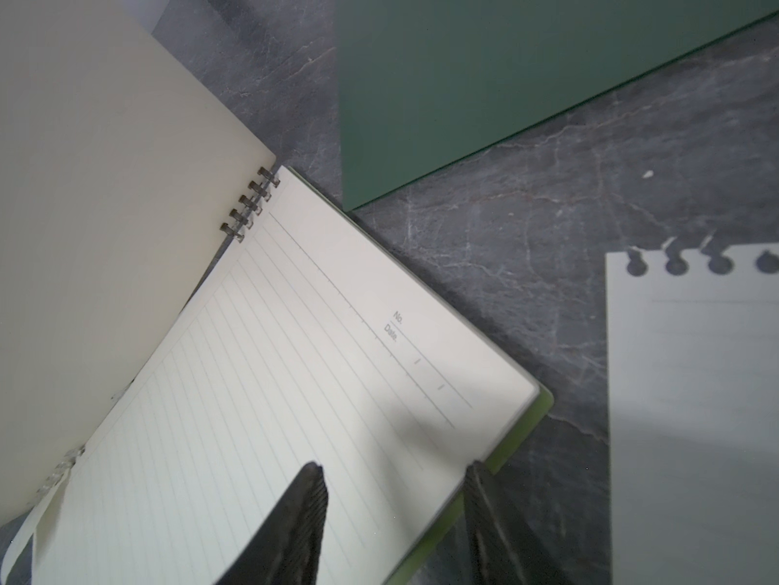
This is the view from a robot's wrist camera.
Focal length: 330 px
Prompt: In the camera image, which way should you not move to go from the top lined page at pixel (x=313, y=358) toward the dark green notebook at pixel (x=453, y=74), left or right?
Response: Left.

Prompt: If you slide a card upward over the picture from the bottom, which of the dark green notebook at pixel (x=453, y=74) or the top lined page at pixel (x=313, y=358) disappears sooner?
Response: The top lined page.

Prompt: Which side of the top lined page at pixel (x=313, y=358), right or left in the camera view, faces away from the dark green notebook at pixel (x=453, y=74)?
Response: Left.

